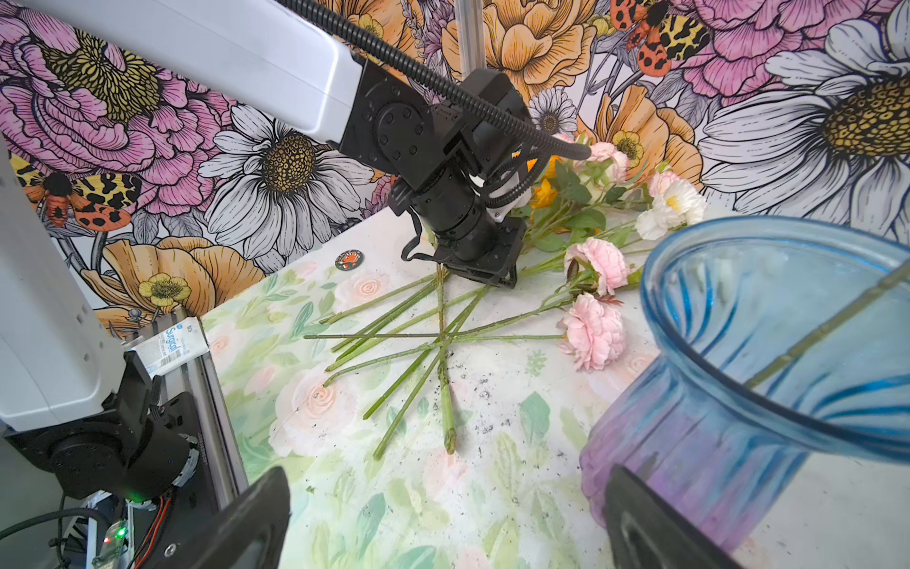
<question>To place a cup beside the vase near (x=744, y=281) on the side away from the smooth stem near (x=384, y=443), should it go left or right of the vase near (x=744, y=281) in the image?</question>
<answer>Right.</answer>
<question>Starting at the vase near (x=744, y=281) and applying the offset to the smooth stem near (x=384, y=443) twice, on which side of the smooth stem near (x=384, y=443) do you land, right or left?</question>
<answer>Left.</answer>
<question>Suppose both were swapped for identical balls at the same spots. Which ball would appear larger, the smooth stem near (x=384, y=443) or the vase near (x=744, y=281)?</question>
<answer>The vase.</answer>
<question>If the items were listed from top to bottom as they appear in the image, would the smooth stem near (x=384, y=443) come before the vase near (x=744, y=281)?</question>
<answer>No.</answer>
